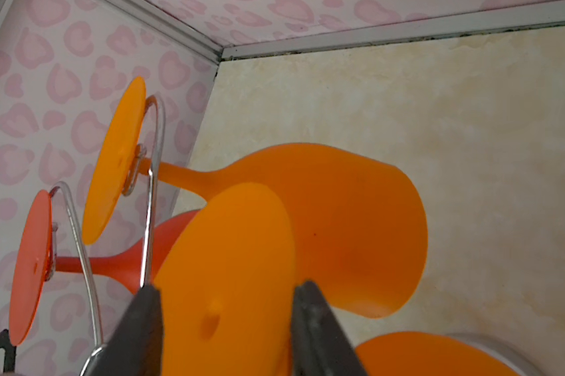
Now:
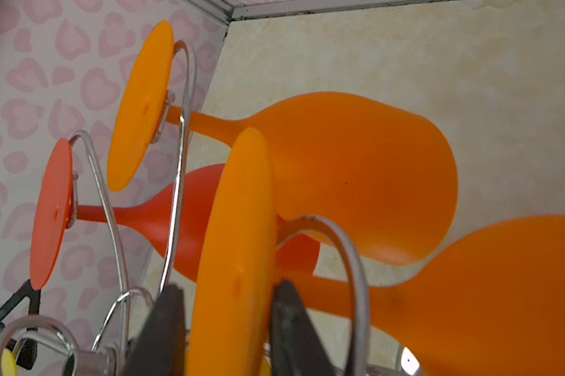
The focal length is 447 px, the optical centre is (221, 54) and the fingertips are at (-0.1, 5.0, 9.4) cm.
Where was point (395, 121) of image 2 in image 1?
[364, 173]
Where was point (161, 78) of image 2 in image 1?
[133, 132]
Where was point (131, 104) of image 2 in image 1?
[108, 156]
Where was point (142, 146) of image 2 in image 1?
[113, 200]
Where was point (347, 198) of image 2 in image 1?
[318, 250]
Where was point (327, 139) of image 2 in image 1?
[296, 186]
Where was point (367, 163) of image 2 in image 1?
[335, 209]
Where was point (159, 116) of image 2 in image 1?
[130, 170]
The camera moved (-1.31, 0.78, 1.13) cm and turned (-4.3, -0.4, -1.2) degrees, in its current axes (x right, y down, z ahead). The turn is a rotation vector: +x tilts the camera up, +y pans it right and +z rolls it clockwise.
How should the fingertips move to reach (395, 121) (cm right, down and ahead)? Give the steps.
Match in image 1: (364, 173)
Lens distortion: small
Corrected for the turn = (364, 173) rotated by (4.3, 0.4, 1.2) degrees = (363, 141)
Disparity in x = 363 − 395 = -32 px
Pixels from centre = 363 − 221 = 142 px
Depth = (focal length × move right − pixels from centre × move ahead) ÷ disparity = (447 × (-1.31) − 142 × 1.13) ÷ (-32) = (-585.57 − 160.46) ÷ (-32) = -746.03 ÷ (-32) = 23.3 cm
Right of the camera ≈ 9.1 cm
Down from the camera ≈ 3.3 cm
From the fingertips = (right, down, depth) − fingertips = (9.1, 3.3, 23.3) − (-0.1, 5.0, 9.4) = (9.2, -1.7, 13.9) cm
If I closed now, would that point be between the fingertips? no
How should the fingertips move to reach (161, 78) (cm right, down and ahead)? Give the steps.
Match in image 1: (133, 132)
Lens distortion: small
Corrected for the turn = (133, 132) rotated by (4.3, 0.4, 1.2) degrees = (136, 96)
Disparity in x = 136 − 161 = -25 px
Pixels from centre = 136 − 221 = -85 px
Depth = (focal length × move right − pixels from centre × move ahead) ÷ disparity = (447 × (-1.31) − (-85) × 1.13) ÷ (-25) = (-585.57 − (-96.05)) ÷ (-25) = -489.52 ÷ (-25) = 19.6 cm
Right of the camera = (x − centre x) × depth ÷ focal length = (161 − 221) × 19.6 ÷ 447 = -2.6 cm
Down from the camera = (y − centre y) × depth ÷ focal length = (78 − 54) × 19.6 ÷ 447 = 1.1 cm
From the fingertips = (right, down, depth) − fingertips = (-2.6, 1.1, 19.6) − (-0.1, 5.0, 9.4) = (-2.5, -3.9, 10.2) cm
If I closed now, would that point be between the fingertips? no
